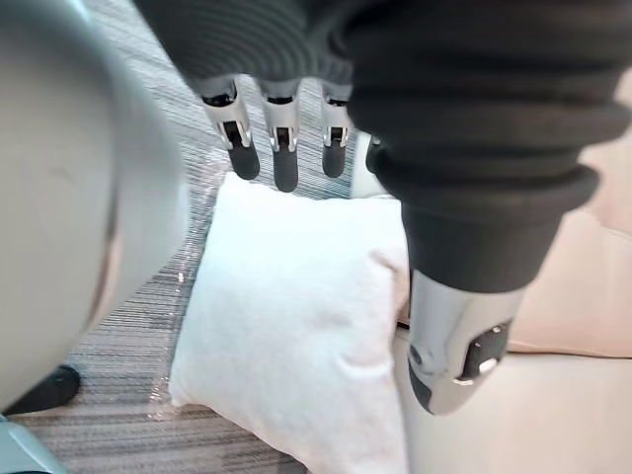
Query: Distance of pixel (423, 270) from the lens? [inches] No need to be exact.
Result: 3 in
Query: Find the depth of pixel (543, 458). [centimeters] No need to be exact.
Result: 33 cm
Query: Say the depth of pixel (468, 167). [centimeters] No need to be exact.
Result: 5 cm
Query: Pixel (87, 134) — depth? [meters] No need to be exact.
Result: 0.12 m
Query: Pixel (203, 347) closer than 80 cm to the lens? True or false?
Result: True
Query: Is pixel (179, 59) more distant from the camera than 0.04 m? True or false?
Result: True
